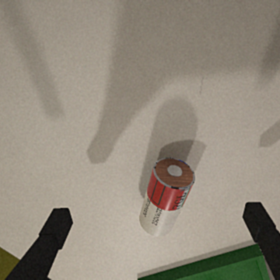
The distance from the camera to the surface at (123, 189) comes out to 14.7 centimeters.
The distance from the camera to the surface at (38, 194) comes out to 14.8 centimeters.
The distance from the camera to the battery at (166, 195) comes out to 11.3 centimeters.
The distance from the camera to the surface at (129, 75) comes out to 9.8 centimeters.
